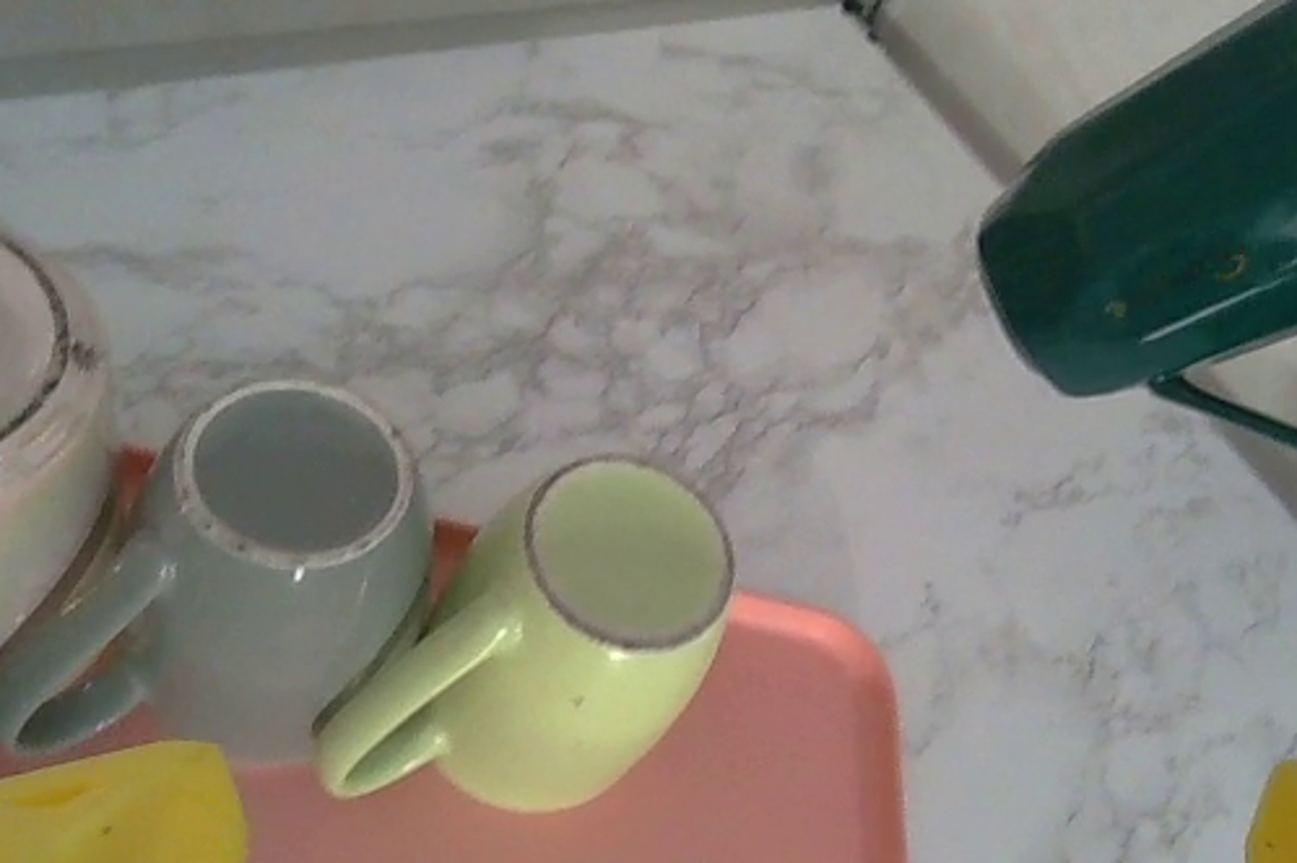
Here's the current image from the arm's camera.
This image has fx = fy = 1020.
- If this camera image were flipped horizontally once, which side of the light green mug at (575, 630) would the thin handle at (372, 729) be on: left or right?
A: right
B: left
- A
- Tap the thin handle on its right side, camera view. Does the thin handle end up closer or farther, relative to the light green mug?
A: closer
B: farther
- B
